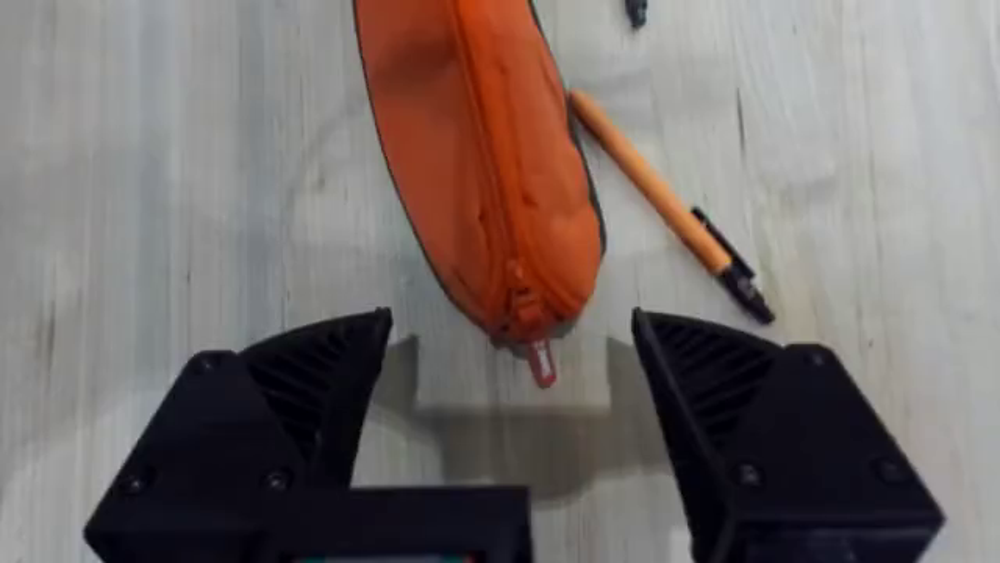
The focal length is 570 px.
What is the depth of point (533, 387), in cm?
27.0
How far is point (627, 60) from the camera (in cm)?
29.1
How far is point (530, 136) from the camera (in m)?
0.189
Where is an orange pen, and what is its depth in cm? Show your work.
Pixel: (664, 205)
Edges: (574, 90), (773, 319)
Span in the image = √((773 - 574)² + (319 - 90)²) = 303 px
Real span ≈ 14.6 cm
Distance = focal length · real span / span in the image = 570 · 14.6 / 303 = 27.5 cm
